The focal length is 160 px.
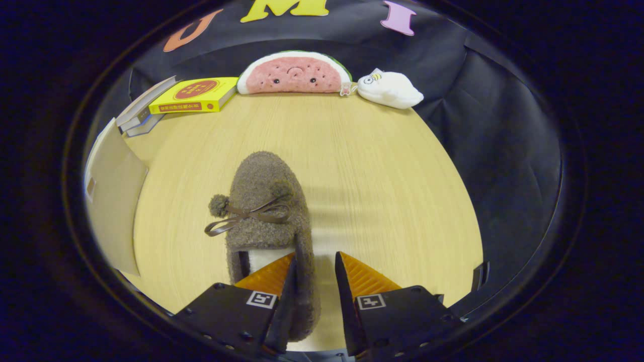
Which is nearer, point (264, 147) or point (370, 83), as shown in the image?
point (264, 147)

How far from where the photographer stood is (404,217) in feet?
0.73

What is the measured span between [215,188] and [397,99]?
501 millimetres

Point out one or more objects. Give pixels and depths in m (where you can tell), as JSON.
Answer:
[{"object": "yellow book", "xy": [193, 94]}, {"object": "storage box", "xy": [113, 201]}, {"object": "watermelon plush", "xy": [294, 73], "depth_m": 0.310}, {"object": "brown fuzzy shoe", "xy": [266, 186]}, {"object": "wooden table", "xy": [382, 191], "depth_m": 0.244}, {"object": "white plush", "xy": [390, 90], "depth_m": 0.356}]

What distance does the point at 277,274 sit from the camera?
93 millimetres

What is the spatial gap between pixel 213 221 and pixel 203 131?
0.24 meters

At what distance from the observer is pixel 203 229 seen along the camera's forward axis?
0.16 meters

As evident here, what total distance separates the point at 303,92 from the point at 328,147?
0.844 ft

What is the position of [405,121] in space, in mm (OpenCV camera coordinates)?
(237, -215, 410)

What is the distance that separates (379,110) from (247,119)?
1.176ft

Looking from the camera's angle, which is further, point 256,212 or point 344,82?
point 344,82

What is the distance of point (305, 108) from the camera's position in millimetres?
349

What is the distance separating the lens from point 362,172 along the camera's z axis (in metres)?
0.26

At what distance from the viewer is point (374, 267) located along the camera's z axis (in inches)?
6.75

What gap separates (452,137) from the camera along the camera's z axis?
0.62 m

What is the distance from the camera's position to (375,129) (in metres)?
0.34

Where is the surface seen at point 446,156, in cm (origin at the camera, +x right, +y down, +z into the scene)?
(32.8, -8.6, 34.9)

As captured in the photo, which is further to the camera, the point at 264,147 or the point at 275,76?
the point at 275,76
